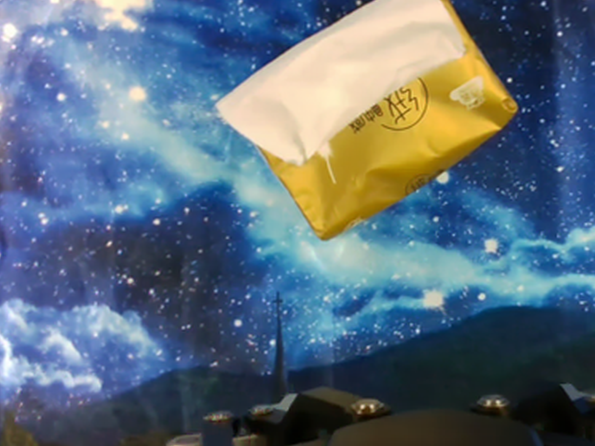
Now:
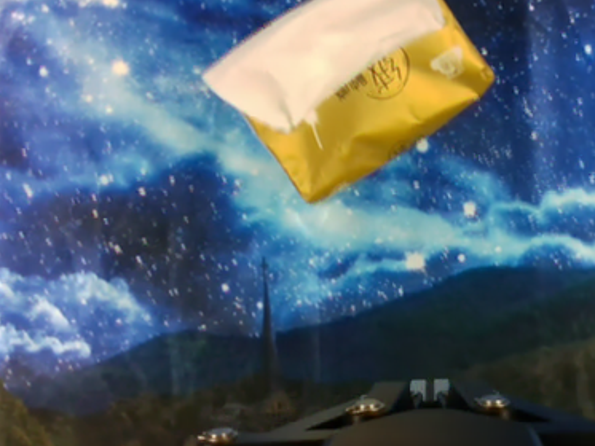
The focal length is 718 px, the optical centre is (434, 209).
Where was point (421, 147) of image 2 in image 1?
[442, 179]
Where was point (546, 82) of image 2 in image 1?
[574, 111]
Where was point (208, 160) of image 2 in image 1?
[223, 189]
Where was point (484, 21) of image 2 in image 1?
[509, 47]
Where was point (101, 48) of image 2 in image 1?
[118, 73]
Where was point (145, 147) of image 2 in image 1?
[161, 175]
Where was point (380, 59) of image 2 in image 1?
[397, 89]
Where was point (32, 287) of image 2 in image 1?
[45, 318]
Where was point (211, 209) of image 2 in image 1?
[225, 241]
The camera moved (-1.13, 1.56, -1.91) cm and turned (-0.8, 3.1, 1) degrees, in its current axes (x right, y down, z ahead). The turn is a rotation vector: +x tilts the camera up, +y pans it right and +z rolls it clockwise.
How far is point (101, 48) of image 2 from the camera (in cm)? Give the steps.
Match in image 1: (118, 73)
Lens distortion: small
Corrected for the turn = (118, 73) rotated by (0.8, -3.1, -1) degrees = (67, 65)
Shift in x = 67 - 101 = -34 px
Pixels from centre = 67 - 434 = -367 px
Depth = (focal length * move right - pixels from centre * move ahead) / shift = (718 * (-1.13) - (-367) * (-1.91)) / (-34) = (-811.34 - 700.97) / (-34) = -1512.31 / (-34) = 44.5 cm
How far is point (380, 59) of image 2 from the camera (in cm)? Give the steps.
Match in image 1: (397, 89)
Lens distortion: small
Corrected for the turn = (397, 89) rotated by (0.8, -3.1, -1) degrees = (356, 79)
Shift in x = 356 - 380 = -24 px
Pixels from centre = 356 - 434 = -78 px
Depth = (focal length * move right - pixels from centre * move ahead) / shift = (718 * (-1.13) - (-78) * (-1.91)) / (-24) = (-811.34 - 148.98) / (-24) = -960.32 / (-24) = 40.0 cm
